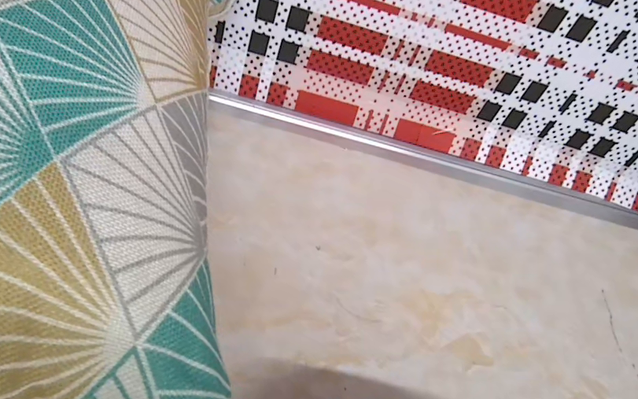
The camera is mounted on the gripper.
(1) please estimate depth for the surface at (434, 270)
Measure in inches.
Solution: 19 inches, roughly.
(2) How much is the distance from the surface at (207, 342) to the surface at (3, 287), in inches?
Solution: Best guess: 3 inches.
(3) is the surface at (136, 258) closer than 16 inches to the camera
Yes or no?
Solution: yes
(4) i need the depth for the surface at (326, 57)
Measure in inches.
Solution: That's 23 inches.
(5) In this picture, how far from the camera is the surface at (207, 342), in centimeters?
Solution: About 22 centimeters.
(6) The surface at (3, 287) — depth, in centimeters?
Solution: Approximately 19 centimeters.
